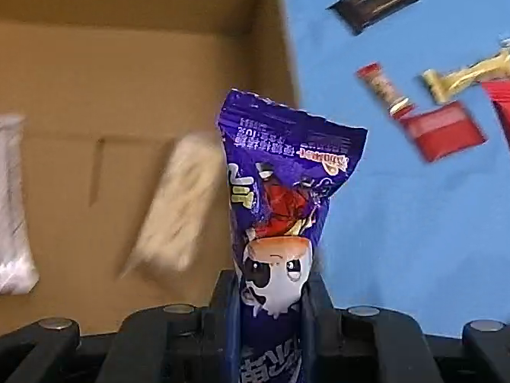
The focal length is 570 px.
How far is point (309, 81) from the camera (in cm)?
57.6
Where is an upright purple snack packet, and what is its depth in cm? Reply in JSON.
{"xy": [284, 186], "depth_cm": 14.1}
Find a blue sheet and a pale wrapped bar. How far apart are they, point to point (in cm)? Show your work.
Blue sheet: at (440, 233), depth ~ 48.5 cm
Pale wrapped bar: at (177, 209), depth ~ 39.6 cm
Offset in the image plane ~ 21.9 cm
Depth offset = 48.5 - 39.6 = 8.9 cm
Straight-line distance = sqrt(offset in the image plane**2 + depth offset**2) = sqrt(21.9**2 + 8.9**2) = 23.6 cm
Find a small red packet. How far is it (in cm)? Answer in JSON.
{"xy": [444, 132], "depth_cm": 55.6}
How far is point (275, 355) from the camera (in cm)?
13.3
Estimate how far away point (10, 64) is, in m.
0.483
